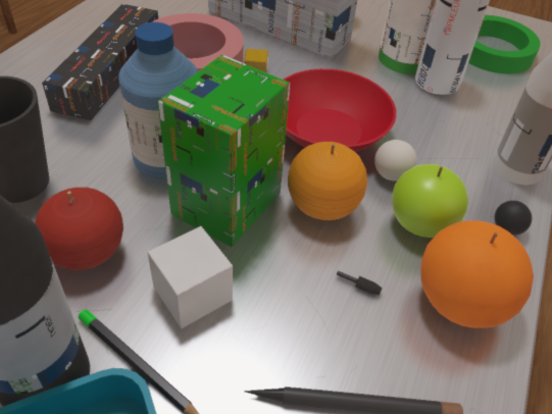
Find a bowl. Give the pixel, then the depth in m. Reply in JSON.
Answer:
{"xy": [338, 109], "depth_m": 0.607}

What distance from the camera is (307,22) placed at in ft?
2.191

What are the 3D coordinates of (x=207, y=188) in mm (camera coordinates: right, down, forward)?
(-54, -15, 440)

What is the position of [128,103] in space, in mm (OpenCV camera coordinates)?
(-126, -89, 475)

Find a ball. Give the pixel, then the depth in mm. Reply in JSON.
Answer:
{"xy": [395, 159], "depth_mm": 514}

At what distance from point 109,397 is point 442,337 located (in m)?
0.245

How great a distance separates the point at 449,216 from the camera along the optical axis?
457 mm

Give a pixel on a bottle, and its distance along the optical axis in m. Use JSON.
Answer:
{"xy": [548, 106], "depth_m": 0.482}

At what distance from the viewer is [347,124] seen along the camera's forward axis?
59.1cm

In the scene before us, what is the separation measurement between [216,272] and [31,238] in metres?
0.145

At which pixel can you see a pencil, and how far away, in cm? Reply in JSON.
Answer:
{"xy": [141, 365], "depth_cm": 39.3}

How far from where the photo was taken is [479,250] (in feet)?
1.291

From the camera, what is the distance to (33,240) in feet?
0.948

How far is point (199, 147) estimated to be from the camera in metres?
0.413

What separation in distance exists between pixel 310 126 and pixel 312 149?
0.380 ft

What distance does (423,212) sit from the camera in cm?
45.8

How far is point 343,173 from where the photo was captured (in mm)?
459
